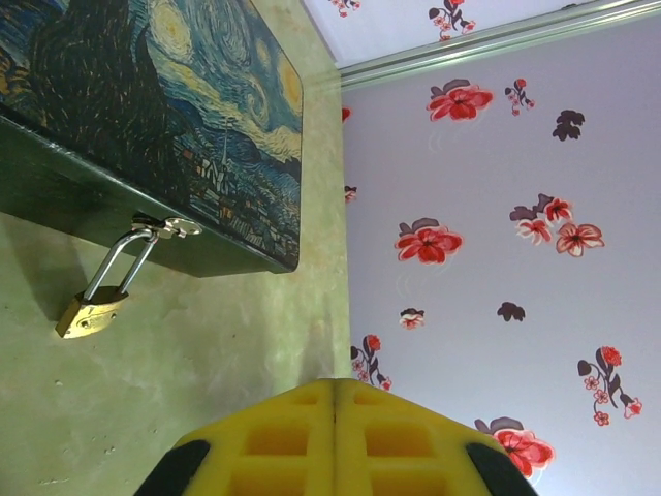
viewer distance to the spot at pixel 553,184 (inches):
27.1
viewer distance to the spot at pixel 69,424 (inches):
8.5
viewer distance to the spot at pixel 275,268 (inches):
11.5
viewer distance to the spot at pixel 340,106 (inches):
30.6
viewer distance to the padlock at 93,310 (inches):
8.4
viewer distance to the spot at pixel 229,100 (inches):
9.6
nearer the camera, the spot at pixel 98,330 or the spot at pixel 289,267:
spot at pixel 98,330
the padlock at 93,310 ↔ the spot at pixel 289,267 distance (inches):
5.1
